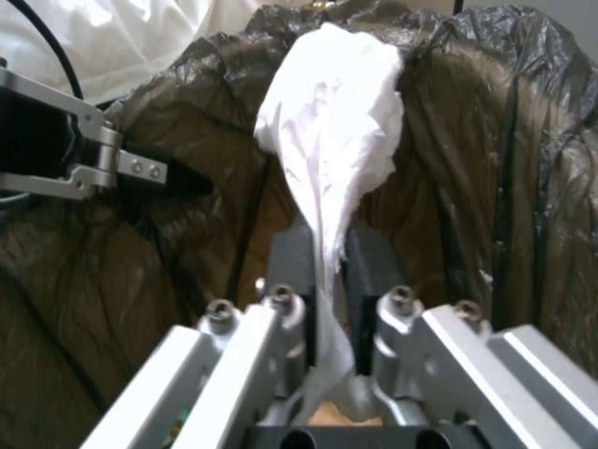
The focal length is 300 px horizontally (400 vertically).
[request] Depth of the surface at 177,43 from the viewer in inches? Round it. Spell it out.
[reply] twenty-four inches
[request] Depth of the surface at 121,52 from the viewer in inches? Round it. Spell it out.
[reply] twenty-two inches
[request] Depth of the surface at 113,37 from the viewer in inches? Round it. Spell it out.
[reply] twenty-one inches
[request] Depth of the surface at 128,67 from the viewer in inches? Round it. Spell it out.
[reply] twenty-three inches
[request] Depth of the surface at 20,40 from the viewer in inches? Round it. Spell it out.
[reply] nineteen inches
